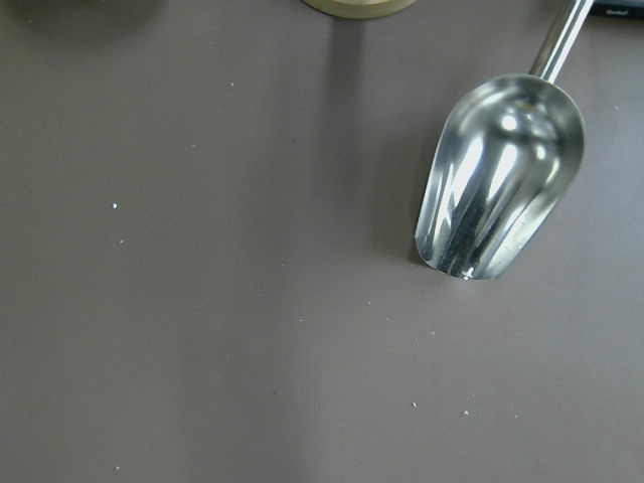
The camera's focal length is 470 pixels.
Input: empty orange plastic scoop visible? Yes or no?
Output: no
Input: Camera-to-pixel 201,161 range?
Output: about 36.1 centimeters
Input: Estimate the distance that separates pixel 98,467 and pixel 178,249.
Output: about 17.5 centimeters
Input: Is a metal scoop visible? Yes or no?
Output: yes
